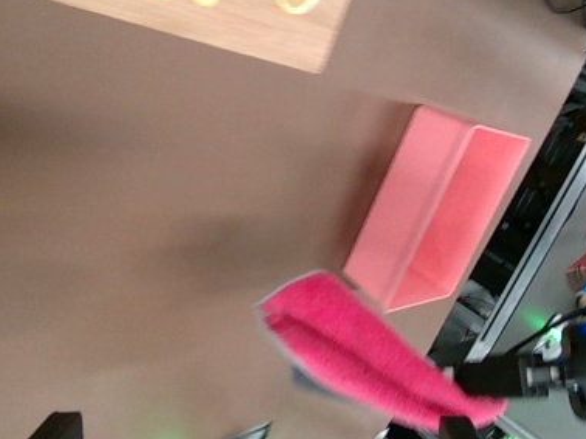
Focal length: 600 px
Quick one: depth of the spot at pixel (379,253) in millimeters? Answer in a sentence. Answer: Along the camera's viewing axis, the spot at pixel (379,253) is 927mm out.
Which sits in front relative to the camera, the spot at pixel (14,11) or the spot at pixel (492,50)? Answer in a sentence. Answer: Of the spot at pixel (14,11) and the spot at pixel (492,50), the lower depth value goes to the spot at pixel (14,11).
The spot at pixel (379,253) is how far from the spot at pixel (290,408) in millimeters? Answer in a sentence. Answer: The estimated distance from the spot at pixel (379,253) to the spot at pixel (290,408) is 366mm.
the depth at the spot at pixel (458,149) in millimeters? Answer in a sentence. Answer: From where the picture was taken, the spot at pixel (458,149) is about 839mm away.
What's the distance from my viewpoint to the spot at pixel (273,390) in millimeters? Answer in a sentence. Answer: The spot at pixel (273,390) sits 1017mm from the camera.
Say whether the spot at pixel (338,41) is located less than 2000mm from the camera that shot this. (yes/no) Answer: Yes
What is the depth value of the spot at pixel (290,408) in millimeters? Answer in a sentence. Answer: The camera is separated from the spot at pixel (290,408) by 1101mm.
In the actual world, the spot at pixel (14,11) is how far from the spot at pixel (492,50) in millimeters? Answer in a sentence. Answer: In the real scene, the spot at pixel (14,11) and the spot at pixel (492,50) are separated by 772mm, point to point.
